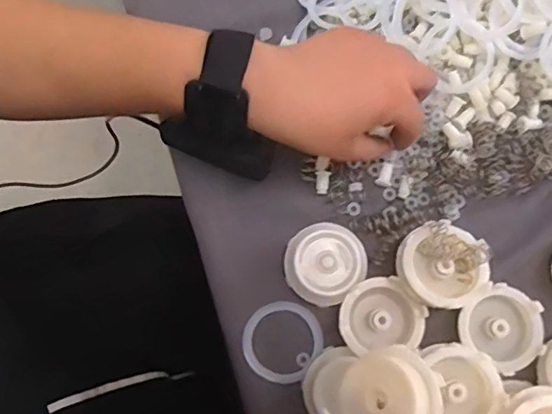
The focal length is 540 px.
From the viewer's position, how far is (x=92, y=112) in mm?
324

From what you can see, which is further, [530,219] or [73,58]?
[530,219]

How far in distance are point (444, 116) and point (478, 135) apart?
0.027m

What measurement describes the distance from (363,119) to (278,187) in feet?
0.314

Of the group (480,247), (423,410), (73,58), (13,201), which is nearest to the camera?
(423,410)

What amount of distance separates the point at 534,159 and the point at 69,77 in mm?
307

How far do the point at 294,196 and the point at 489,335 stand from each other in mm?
160

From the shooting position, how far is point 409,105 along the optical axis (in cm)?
31.3

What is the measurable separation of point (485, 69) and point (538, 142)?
0.063 m

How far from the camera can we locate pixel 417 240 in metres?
0.347

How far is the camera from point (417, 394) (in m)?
0.254

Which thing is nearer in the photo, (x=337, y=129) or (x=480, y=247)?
(x=337, y=129)

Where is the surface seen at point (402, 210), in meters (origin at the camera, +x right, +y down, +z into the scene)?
(0.089, 0.002, 0.376)

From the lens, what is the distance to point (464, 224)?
1.224ft

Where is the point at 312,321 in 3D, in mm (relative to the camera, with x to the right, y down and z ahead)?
(24, 77, 362)

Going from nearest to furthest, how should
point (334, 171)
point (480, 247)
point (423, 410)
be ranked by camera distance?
point (423, 410), point (480, 247), point (334, 171)

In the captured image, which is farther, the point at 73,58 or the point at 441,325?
the point at 441,325

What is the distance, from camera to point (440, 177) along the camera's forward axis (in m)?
0.375

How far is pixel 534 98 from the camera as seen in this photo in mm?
386

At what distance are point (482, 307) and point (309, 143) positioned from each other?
17.1 cm

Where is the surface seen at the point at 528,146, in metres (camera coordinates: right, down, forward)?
(0.178, -0.043, 0.378)

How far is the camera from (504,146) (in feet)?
1.241

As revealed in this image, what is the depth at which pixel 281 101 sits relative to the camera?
291 mm
